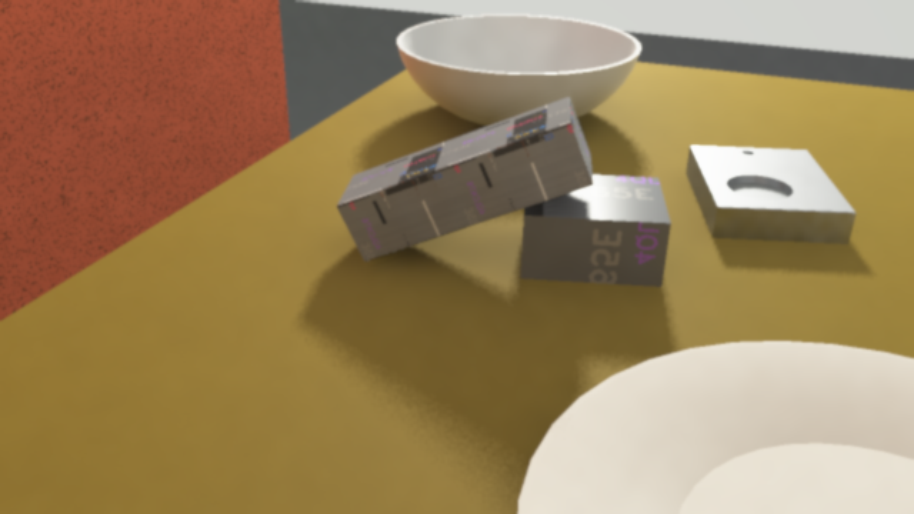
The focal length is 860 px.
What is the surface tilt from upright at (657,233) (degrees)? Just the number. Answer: 0
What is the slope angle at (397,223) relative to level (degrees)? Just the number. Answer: 90
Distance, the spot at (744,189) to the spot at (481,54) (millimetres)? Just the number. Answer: 285
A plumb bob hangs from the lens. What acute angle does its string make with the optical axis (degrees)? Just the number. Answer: 62
